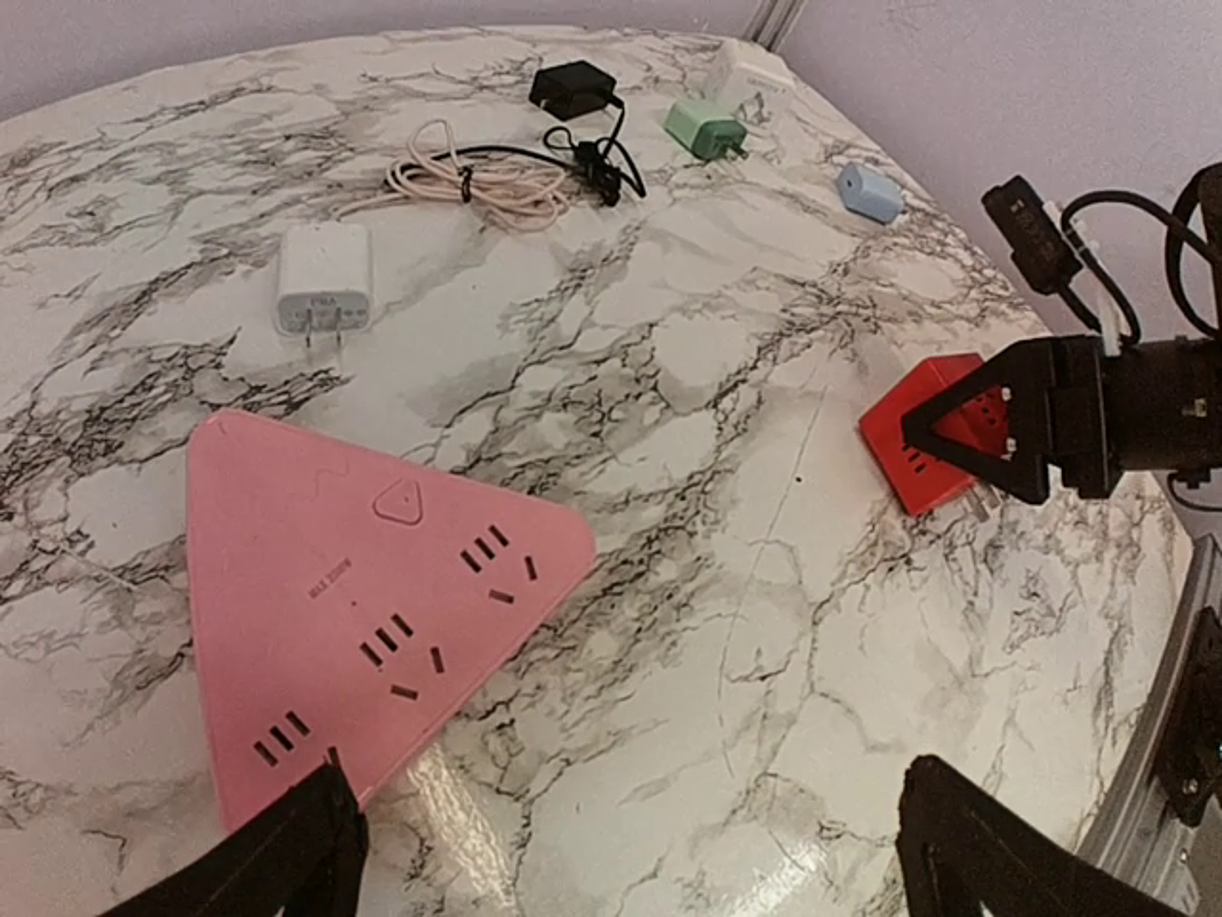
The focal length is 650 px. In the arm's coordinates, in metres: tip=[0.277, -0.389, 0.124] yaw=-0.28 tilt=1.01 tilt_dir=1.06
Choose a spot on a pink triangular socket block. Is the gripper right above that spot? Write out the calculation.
Pink triangular socket block: at (367, 583)
Going straight down, the gripper lands at: (511, 813)
Offset right in the picture ≈ -0.051 m
Offset up in the picture ≈ 0.060 m
Picture right, in the arm's axes = (cos(yaw), sin(yaw)) = (cos(-0.28), sin(-0.28)) = (0.961, -0.276)
Picture up, in the arm's axes = (-sin(yaw), cos(yaw)) = (0.276, 0.961)
Move = offset right × picture right + offset up × picture up = -0.051 × (0.961, -0.276) + 0.060 × (0.276, 0.961) = (-0.032, 0.072) m
Target = tip + move = (0.277, -0.389) + (-0.032, 0.072) = (0.245, -0.317) m
Distance to move = √((-0.032)² + 0.072²) = 0.079 m
Lined up (within 0.02 m)? 0.079 ≥ 0.02, so no
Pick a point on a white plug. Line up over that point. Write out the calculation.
White plug: at (325, 287)
Going straight down, the gripper lands at: (511, 813)
Offset right in the picture ≈ -0.094 m
Offset up in the picture ≈ 0.182 m
Picture right, in the arm's axes = (cos(yaw), sin(yaw)) = (cos(-0.28), sin(-0.28)) = (0.961, -0.276)
Picture up, in the arm's axes = (-sin(yaw), cos(yaw)) = (0.276, 0.961)
Move = offset right × picture right + offset up × picture up = -0.094 × (0.961, -0.276) + 0.182 × (0.276, 0.961) = (-0.040, 0.201) m
Target = tip + move = (0.277, -0.389) + (-0.040, 0.201) = (0.237, -0.188) m
Distance to move = √((-0.040)² + 0.201²) = 0.205 m
Lined up already (within 0.02 m)? 0.205 ≥ 0.02, so no
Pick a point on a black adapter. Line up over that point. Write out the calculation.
Black adapter: at (569, 90)
Going straight down, the gripper lands at: (511, 813)
Offset right in the picture ≈ -0.002 m
Offset up in the picture ≈ 0.404 m
Picture right, in the arm's axes = (cos(yaw), sin(yaw)) = (cos(-0.28), sin(-0.28)) = (0.961, -0.276)
Picture up, in the arm's axes = (-sin(yaw), cos(yaw)) = (0.276, 0.961)
Move = offset right × picture right + offset up × picture up = -0.002 × (0.961, -0.276) + 0.404 × (0.276, 0.961) = (0.110, 0.389) m
Target = tip + move = (0.277, -0.389) + (0.110, 0.389) = (0.387, 0.000) m
Distance to move = √(0.110² + 0.389²) = 0.404 m
Lined up already (within 0.02 m)? 0.404 ≥ 0.02, so no
